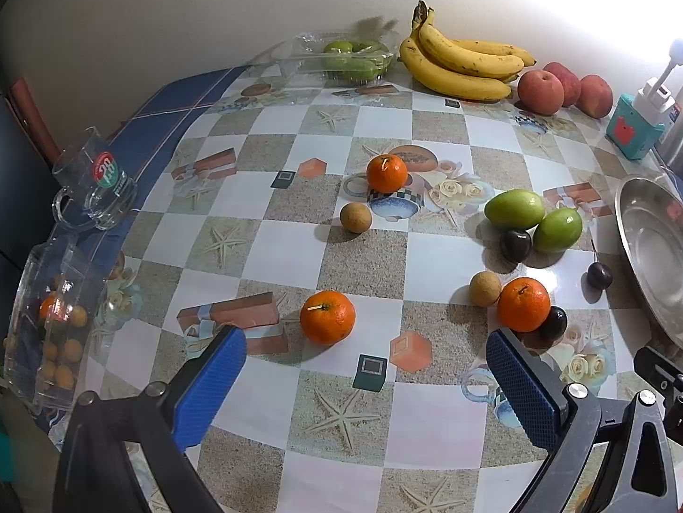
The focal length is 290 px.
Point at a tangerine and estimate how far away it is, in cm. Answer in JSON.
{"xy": [329, 313], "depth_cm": 18.1}
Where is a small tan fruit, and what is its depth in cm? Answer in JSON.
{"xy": [485, 286], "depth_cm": 19.4}
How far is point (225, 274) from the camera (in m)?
0.23
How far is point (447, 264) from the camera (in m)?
0.23
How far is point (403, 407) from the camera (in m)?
0.17
